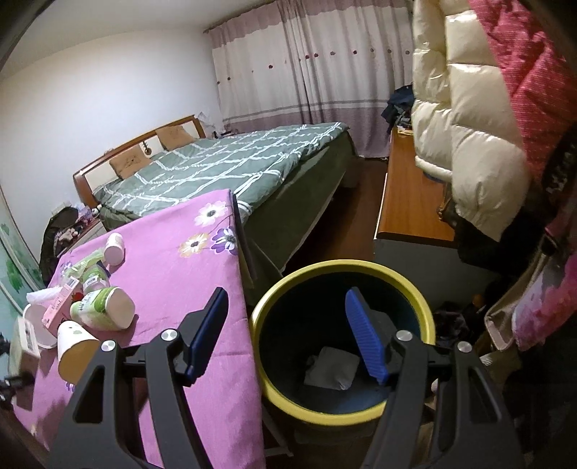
Question: Does the surface at (166, 86) or the bin seen at (343, 281) sit farther from the camera? Reply in plain English.
Answer: Of the surface at (166, 86) and the bin seen at (343, 281), the more distant from the viewpoint is the surface at (166, 86).

Question: camera to the surface at (406, 335) distance pls
(in feet) Reply in plain English.
Answer: From the viewpoint of this photo, the surface at (406, 335) is 0.2 feet away.

Question: How far off is the surface at (220, 244) from whoever took this picture, in feet? Reply in plain English.
Answer: The distance from the camera to the surface at (220, 244) is 1.1 feet.

Question: distance from camera to the surface at (119, 175), in feet? Reply in plain English.
Answer: Relative to the camera, the surface at (119, 175) sits at a depth of 6.0 feet.

Question: ok so the surface at (243, 60) and the surface at (174, 157), which one is further away from the camera in this shot
Reply in plain English.
Answer: Between the surface at (243, 60) and the surface at (174, 157), the object deeper in the scene is the surface at (243, 60).

Question: how far away is the surface at (291, 74) from the camera in this shot
(in feet) Reply in plain English.
Answer: The range from the camera to the surface at (291, 74) is 8.0 feet.

